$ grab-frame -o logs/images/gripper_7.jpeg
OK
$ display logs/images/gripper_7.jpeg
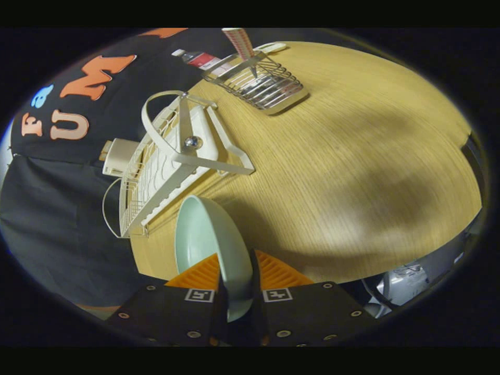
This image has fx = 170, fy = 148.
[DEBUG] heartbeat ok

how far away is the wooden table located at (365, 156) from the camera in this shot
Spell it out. Twelve centimetres
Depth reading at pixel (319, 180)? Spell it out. Fifteen centimetres
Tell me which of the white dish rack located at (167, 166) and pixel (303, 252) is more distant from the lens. The white dish rack located at (167, 166)
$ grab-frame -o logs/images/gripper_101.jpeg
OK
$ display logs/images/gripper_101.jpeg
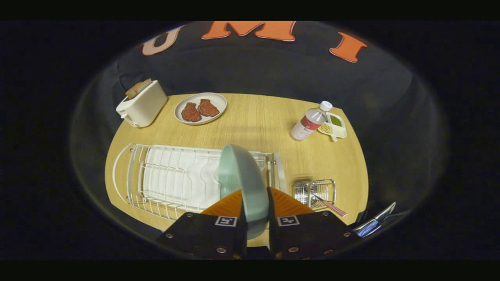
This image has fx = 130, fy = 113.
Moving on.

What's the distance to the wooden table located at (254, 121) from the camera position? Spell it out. Forty-two centimetres
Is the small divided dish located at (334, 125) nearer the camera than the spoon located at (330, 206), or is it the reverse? The spoon
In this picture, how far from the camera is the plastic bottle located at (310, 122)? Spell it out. Thirty centimetres
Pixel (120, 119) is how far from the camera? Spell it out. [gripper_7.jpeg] Fifty-four centimetres
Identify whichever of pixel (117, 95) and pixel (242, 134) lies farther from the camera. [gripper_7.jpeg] Pixel (117, 95)
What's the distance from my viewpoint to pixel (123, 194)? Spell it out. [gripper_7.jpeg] Forty-one centimetres
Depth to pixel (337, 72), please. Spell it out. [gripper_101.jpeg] Thirty-four centimetres
